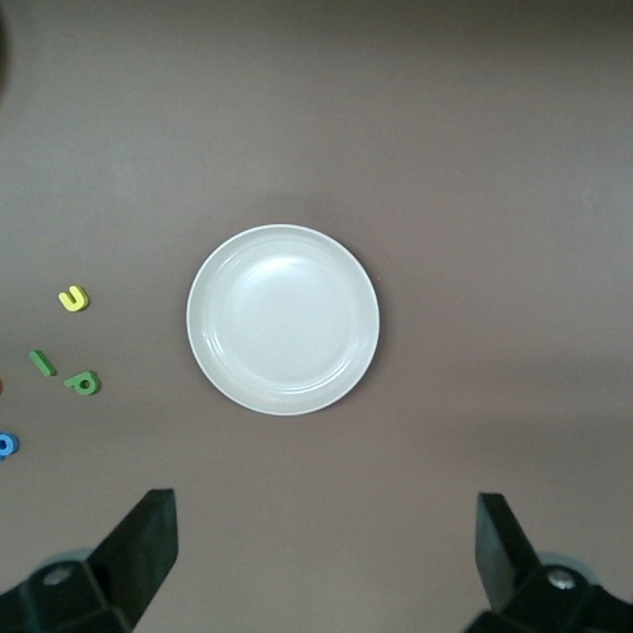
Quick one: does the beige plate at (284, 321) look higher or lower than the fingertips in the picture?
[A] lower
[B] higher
B
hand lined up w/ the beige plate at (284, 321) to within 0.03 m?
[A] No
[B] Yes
A
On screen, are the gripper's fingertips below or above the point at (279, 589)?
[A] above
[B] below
A
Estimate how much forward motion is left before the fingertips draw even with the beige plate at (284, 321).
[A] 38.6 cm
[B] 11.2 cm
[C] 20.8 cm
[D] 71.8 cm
A
